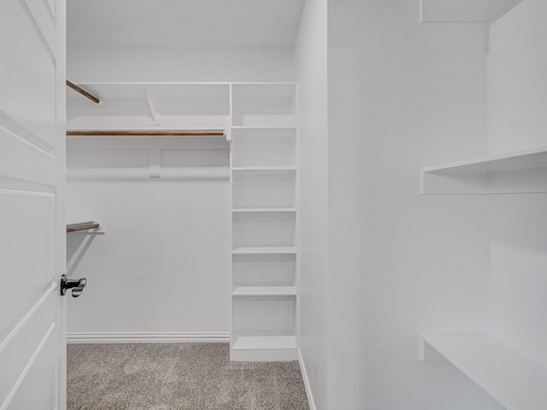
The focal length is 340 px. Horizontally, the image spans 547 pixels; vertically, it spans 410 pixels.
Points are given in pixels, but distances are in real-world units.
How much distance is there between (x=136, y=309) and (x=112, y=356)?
14.6 inches

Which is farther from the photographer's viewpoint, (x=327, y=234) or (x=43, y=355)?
(x=327, y=234)

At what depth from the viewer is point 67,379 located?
2.13 metres

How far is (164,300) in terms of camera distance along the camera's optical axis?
2705 mm

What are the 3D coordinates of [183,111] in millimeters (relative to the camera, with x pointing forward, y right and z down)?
(2654, -705, -726)

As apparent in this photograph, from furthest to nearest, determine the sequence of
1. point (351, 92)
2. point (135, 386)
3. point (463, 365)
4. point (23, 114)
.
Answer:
point (135, 386) → point (351, 92) → point (463, 365) → point (23, 114)

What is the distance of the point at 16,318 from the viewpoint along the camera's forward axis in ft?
2.40

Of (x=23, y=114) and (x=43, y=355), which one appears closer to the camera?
(x=23, y=114)

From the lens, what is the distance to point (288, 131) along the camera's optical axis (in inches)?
96.8

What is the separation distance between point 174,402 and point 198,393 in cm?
15

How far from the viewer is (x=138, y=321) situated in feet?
8.84

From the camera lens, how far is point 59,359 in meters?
1.07

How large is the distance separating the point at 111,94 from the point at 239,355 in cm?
211

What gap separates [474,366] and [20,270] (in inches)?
53.0

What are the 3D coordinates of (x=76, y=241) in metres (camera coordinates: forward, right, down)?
(2.65, -1.55, 0.29)

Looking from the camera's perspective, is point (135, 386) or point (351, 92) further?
point (135, 386)

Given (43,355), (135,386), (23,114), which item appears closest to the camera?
(23,114)

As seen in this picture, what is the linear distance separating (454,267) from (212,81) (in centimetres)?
210

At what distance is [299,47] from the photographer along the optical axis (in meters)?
2.29

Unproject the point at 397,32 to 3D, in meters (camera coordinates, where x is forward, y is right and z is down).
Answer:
(1.41, 0.50, -0.70)

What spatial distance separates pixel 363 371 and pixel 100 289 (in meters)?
2.14

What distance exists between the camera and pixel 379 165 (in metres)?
1.41

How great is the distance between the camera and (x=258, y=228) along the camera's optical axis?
267 centimetres
